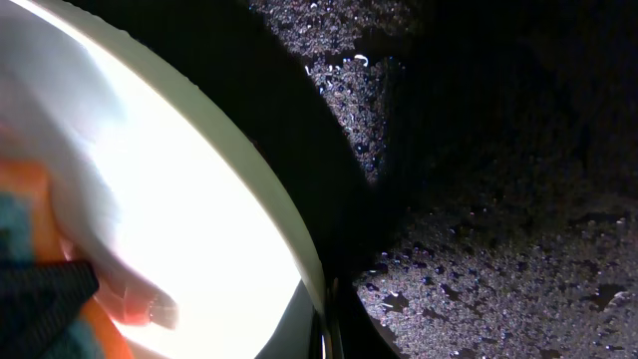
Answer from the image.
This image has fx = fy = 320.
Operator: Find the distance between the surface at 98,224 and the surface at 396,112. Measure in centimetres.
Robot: 11.7 centimetres
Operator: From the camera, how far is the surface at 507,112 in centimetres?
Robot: 6.1 centimetres
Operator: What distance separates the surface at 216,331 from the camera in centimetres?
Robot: 13.2 centimetres
